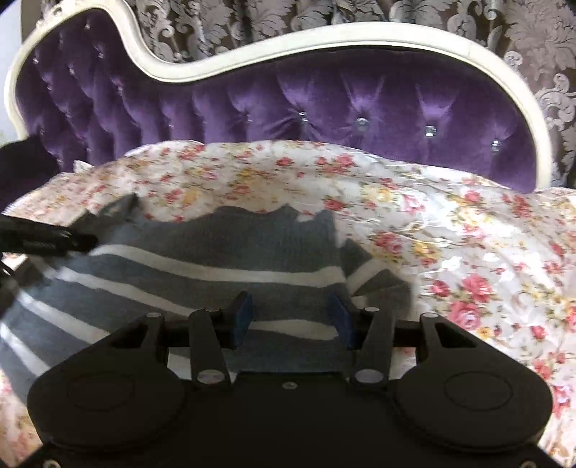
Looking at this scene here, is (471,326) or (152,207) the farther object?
(152,207)

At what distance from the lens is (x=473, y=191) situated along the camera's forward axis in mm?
256

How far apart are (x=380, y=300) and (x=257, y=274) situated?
78 millimetres

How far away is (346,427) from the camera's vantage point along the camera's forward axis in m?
0.041

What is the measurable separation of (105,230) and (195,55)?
44.4 cm

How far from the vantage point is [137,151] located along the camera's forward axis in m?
0.481

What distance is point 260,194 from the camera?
0.281 meters

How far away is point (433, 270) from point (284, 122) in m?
0.293

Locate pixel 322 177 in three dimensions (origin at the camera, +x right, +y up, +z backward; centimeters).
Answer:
(3.4, 6.4, -28.9)

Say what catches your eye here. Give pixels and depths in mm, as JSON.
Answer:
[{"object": "bedspread", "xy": [449, 252], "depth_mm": 187}, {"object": "headboard", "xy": [324, 104], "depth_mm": 334}, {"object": "folded striped sleeve", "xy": [374, 277], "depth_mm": 170}]

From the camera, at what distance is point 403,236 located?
0.209m

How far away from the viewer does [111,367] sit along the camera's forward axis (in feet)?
0.165

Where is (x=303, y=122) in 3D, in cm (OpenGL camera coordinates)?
(1.7, 15.9, -35.7)

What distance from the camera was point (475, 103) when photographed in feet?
0.839

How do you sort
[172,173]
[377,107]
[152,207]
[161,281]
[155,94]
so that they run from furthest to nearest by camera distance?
1. [155,94]
2. [172,173]
3. [377,107]
4. [152,207]
5. [161,281]

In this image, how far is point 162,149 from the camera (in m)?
0.445

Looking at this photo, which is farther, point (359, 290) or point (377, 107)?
point (377, 107)

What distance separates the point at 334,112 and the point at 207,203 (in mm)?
208
